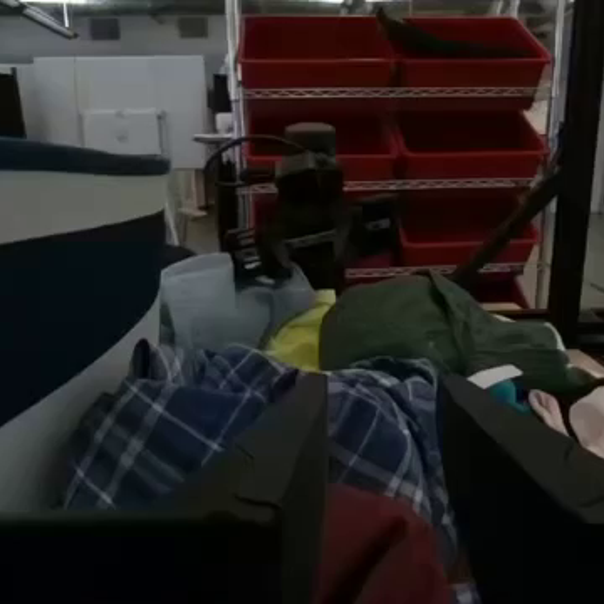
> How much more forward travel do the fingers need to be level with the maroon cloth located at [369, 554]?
About 4.8 centimeters.
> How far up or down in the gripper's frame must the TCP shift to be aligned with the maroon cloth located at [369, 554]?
8.6 centimeters down.
